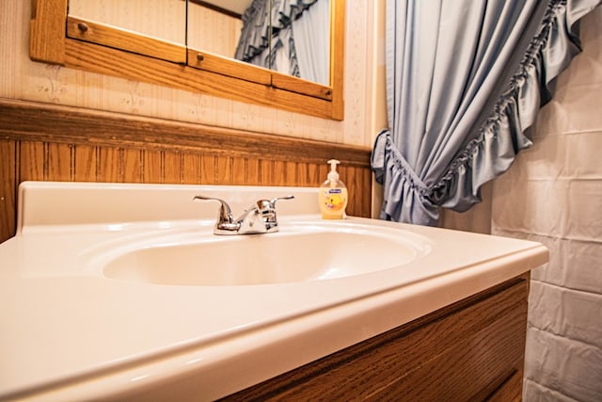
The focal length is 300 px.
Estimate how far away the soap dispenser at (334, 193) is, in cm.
83.7
